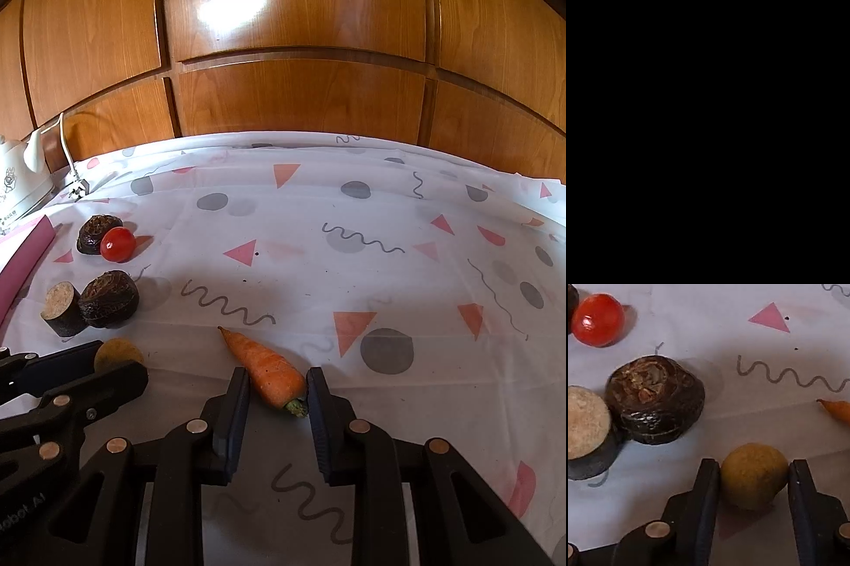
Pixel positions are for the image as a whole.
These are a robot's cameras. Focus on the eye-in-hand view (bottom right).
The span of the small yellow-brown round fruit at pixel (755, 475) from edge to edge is 2.3 cm.
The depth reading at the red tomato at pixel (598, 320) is 15.0 cm.
